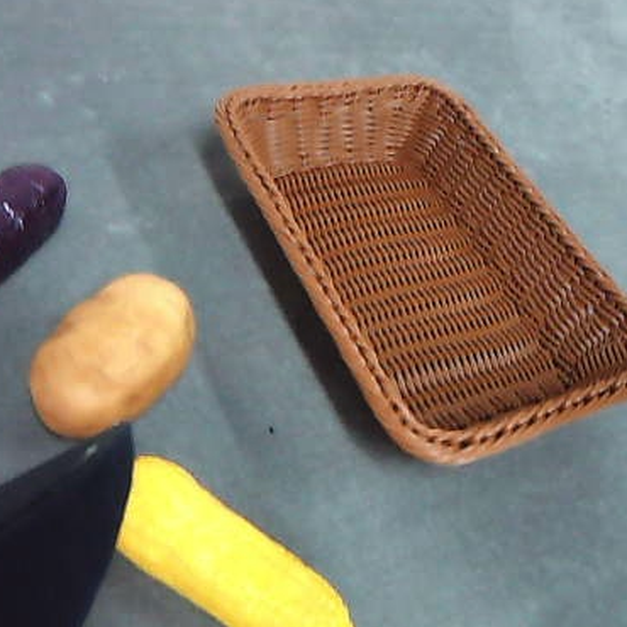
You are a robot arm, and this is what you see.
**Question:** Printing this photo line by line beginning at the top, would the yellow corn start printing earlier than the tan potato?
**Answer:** no

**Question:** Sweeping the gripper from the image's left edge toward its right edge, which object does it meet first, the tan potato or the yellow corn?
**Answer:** the tan potato

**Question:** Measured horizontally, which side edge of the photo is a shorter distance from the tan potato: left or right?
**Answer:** left

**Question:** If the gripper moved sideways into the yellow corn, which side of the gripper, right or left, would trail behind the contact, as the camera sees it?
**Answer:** right

